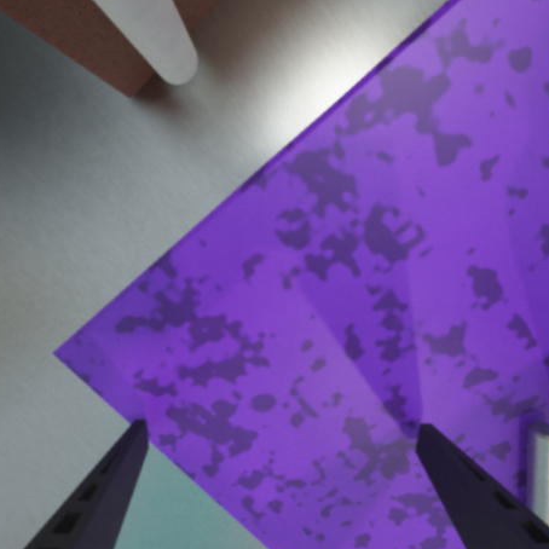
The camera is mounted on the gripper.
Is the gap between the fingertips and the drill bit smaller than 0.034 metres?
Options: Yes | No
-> No
